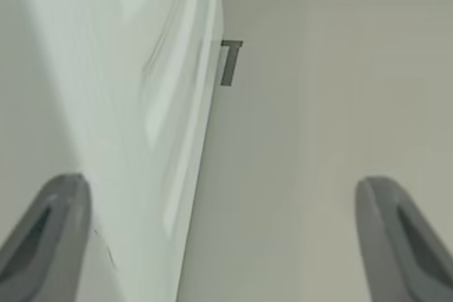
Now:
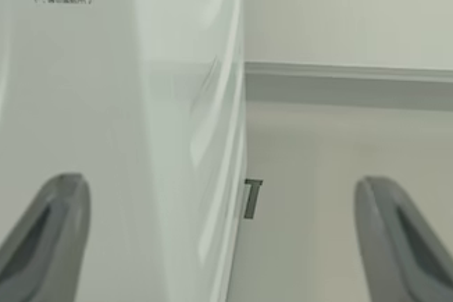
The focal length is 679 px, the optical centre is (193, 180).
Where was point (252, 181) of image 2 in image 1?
[230, 43]
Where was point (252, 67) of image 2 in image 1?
out of view
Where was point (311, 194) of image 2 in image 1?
[297, 55]
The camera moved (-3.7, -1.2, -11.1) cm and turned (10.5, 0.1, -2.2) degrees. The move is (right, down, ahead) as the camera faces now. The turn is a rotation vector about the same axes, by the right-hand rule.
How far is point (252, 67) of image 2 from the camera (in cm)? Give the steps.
Same point in image 1: out of view, so can't triangulate
Depth ≈ 105.0 cm
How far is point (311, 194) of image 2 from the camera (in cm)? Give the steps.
Same point in image 1: (297, 55)
Lens distortion: small
Corrected for the turn = (297, 55) rotated by (-10.5, -0.1, 2.2) degrees = (296, 185)
Shift in x = 296 - 311 = -15 px
Pixels from centre = 296 - 193 = 103 px
Depth = (focal length * move right - pixels from centre * move ahead) / shift = (679 * (-3.7) - 103 * (-11.1)) / (-15) = (-2512.3 - (-1143.3)) / (-15) = -1369 / (-15) = 91.3 cm
